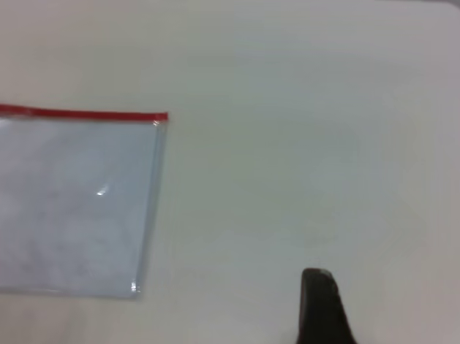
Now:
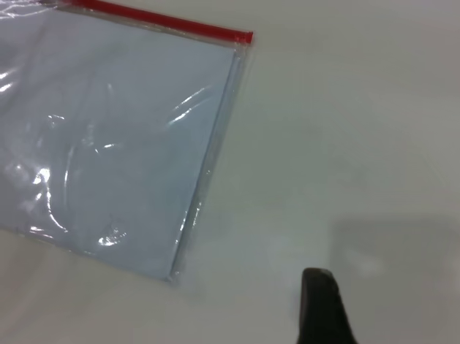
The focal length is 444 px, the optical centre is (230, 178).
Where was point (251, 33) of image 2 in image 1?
[166, 113]
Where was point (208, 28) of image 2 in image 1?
[134, 113]
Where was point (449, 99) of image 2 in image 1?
[305, 131]
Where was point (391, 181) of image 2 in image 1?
[282, 189]
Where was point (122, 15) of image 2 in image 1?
[67, 113]
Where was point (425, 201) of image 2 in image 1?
[307, 198]
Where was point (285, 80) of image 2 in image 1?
[196, 137]
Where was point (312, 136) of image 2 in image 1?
[223, 171]
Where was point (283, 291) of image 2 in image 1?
[226, 283]
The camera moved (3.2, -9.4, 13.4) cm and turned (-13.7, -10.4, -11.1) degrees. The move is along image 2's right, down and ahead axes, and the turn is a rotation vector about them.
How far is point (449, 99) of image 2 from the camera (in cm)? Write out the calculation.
Match in image 1: (305, 131)
Lens distortion: small
Corrected for the turn = (305, 131) rotated by (13.7, 10.4, 11.1) degrees = (418, 39)
Shift in y = 39 - 99 = -60 px
Pixels from centre = 39 - 178 = -139 px
Depth = (focal length * move down - pixels from centre * move ahead) / shift = (444 * (-9.4) - (-139) * 13.4) / (-60) = (-4173.6 - (-1862.6)) / (-60) = -2311 / (-60) = 38.5 cm
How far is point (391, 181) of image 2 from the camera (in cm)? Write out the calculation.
Match in image 1: (282, 189)
Lens distortion: small
Corrected for the turn = (282, 189) rotated by (13.7, 10.4, 11.1) degrees = (376, 99)
Shift in y = 99 - 181 = -82 px
Pixels from centre = 99 - 178 = -79 px
Depth = (focal length * move down - pixels from centre * move ahead) / shift = (444 * (-9.4) - (-79) * 13.4) / (-82) = (-4173.6 - (-1058.6)) / (-82) = -3115 / (-82) = 38.0 cm
